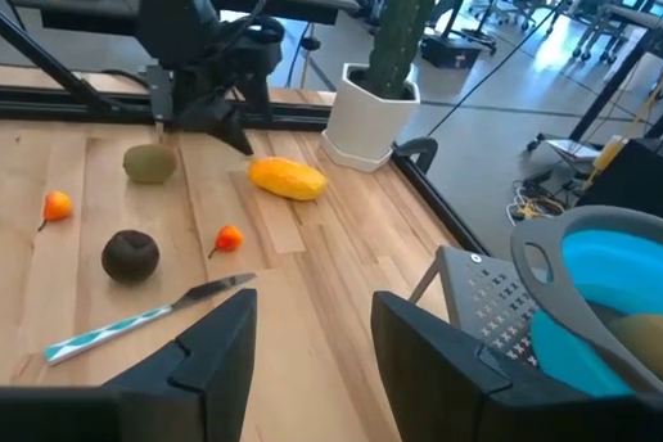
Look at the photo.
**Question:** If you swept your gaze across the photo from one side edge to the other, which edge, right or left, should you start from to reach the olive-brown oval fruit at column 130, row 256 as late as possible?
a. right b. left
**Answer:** a

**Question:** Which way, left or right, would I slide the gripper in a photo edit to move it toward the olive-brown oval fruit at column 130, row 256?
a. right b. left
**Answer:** b

